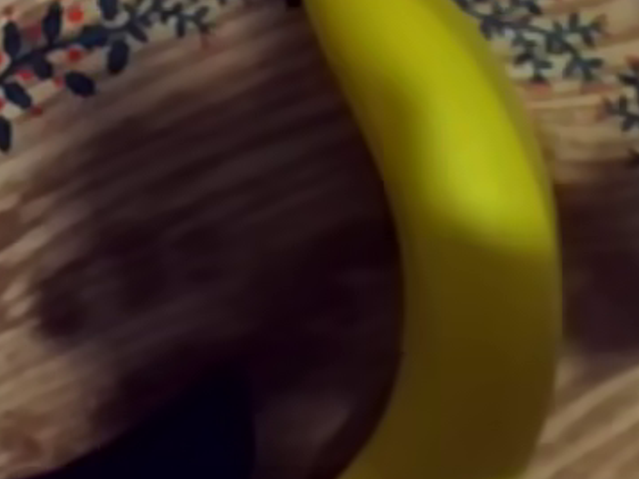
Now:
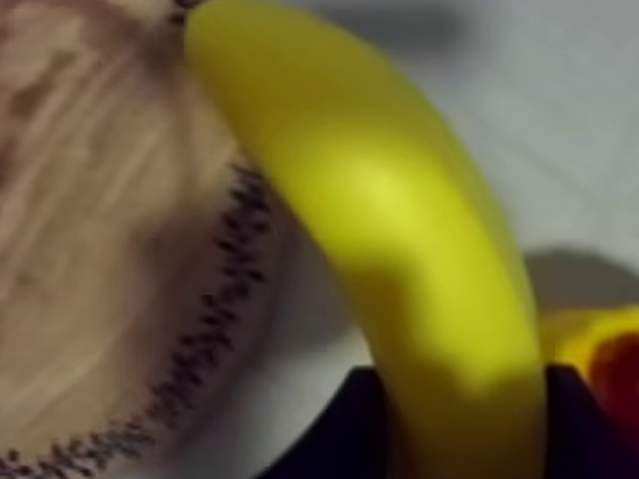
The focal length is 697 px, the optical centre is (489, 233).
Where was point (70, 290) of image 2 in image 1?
out of view
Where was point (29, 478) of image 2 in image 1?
out of view
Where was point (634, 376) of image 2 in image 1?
out of view
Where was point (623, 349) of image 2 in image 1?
out of view
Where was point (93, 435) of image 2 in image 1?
out of view
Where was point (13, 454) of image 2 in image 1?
out of view
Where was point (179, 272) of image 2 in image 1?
out of view
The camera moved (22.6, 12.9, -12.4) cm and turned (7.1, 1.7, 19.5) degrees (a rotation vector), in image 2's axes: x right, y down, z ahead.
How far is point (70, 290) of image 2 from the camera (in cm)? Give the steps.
Match in image 1: out of view, so can't triangulate
Depth ≈ 29.2 cm
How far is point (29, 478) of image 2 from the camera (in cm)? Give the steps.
Match in image 1: out of view, so can't triangulate
Depth ≈ 27.9 cm
